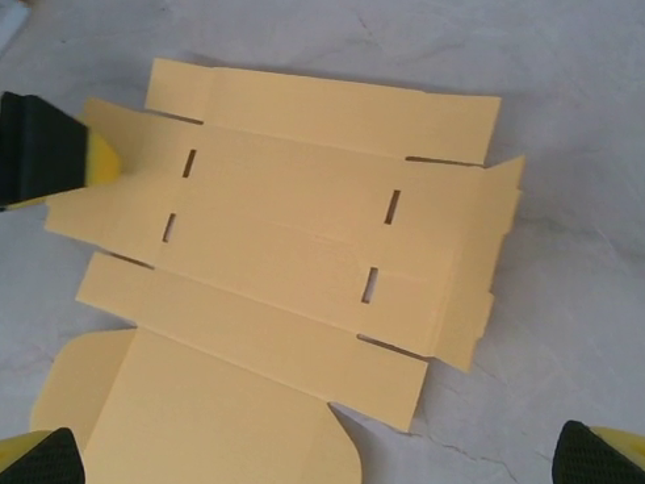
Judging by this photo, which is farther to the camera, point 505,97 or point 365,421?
point 505,97

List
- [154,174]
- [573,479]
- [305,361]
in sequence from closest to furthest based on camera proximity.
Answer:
[573,479] → [305,361] → [154,174]

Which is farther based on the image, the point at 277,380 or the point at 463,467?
the point at 277,380

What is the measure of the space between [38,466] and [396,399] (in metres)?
0.210

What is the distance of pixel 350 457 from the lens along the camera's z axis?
0.870ft

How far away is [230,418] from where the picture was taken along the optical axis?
29.3cm

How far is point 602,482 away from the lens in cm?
7.8

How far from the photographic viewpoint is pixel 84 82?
417 millimetres

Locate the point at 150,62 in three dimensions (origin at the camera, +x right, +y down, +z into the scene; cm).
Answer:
(-13.3, -13.8, 39.8)

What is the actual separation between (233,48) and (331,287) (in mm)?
195

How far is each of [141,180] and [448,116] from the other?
213 millimetres

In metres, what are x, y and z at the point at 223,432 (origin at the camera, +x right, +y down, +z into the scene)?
(-0.057, 0.109, 0.291)

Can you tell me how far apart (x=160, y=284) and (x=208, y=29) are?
19.4cm

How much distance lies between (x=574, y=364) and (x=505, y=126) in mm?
132

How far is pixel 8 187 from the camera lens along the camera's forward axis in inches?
10.97

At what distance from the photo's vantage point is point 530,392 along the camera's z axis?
0.811 ft

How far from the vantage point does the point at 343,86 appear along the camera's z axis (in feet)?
1.091

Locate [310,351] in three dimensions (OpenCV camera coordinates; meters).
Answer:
(-0.007, 0.062, 0.289)

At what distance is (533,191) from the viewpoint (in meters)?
0.275

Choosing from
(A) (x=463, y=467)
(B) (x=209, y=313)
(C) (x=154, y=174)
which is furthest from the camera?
(C) (x=154, y=174)

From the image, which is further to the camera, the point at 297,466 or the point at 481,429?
the point at 297,466

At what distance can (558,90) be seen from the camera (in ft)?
0.940

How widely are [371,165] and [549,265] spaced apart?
0.114 meters
